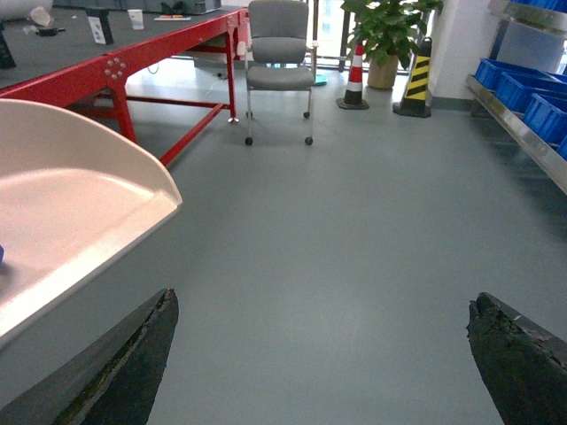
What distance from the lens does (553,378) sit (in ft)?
0.233

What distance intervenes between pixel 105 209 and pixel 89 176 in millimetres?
43

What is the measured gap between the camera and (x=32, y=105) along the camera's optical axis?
27.4cm

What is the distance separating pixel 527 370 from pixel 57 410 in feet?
0.307

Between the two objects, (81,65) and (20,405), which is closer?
(20,405)

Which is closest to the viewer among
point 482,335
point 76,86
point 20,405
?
point 20,405

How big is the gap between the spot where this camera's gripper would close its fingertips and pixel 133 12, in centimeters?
225.4

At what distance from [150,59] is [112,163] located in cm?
161.5

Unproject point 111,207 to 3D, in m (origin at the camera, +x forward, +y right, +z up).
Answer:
(0.279, -0.140, 0.010)

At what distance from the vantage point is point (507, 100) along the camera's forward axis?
241.5cm

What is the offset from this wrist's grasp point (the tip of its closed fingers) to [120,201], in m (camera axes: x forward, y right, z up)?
(0.181, -0.144, 0.038)

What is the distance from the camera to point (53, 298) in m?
0.215

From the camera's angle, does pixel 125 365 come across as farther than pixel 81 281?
No

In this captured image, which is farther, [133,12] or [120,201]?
[133,12]

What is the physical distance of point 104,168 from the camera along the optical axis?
0.294m

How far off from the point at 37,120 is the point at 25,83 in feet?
3.318

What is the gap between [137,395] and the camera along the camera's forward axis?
0.259 feet

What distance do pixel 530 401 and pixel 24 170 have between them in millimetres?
354

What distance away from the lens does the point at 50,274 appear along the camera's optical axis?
8.63 inches

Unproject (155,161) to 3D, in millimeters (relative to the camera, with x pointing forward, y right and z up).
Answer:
(277, -105, 46)

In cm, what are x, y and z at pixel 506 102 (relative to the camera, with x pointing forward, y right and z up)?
(241.2, 147.8, 80.7)

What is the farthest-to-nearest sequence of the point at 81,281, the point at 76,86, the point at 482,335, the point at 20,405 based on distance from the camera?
the point at 76,86 > the point at 81,281 > the point at 482,335 > the point at 20,405

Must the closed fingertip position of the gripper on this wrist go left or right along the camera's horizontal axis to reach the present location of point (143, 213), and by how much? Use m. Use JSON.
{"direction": "left", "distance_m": 0.118}

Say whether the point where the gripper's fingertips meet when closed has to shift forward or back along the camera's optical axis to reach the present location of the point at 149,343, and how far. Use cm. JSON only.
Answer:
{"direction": "back", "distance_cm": 2.0}

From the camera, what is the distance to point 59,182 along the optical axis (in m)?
0.292

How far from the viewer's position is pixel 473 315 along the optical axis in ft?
0.323

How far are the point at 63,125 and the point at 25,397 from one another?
277 mm
